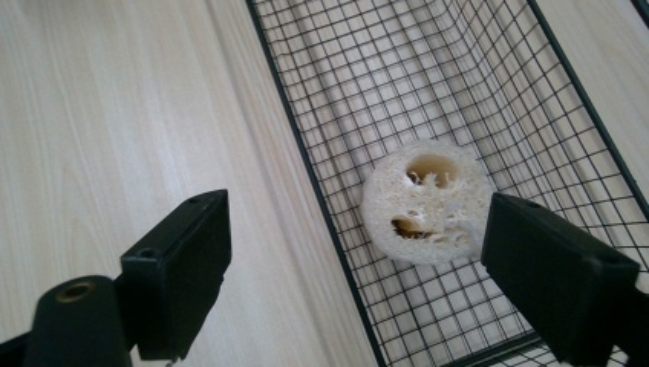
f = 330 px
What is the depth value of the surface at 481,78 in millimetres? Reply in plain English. Roughly 253 mm.
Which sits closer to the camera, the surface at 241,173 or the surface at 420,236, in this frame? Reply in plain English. the surface at 420,236
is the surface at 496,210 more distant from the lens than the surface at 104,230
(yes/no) no
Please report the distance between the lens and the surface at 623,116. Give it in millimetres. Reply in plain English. Approximately 243 mm.
